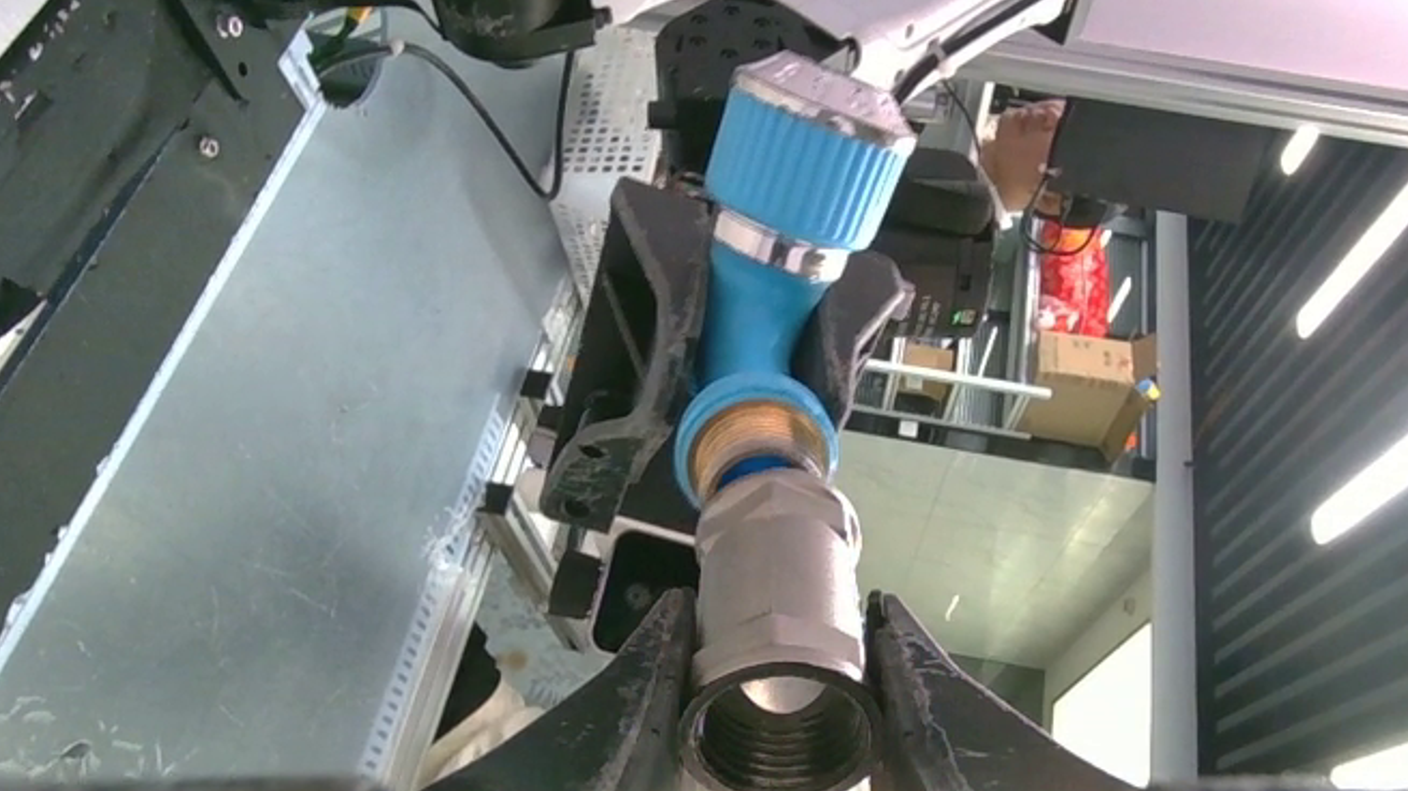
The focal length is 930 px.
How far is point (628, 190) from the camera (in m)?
0.214
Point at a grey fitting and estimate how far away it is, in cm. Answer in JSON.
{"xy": [781, 718], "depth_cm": 12.6}
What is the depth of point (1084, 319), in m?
4.365
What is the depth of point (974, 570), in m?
5.010
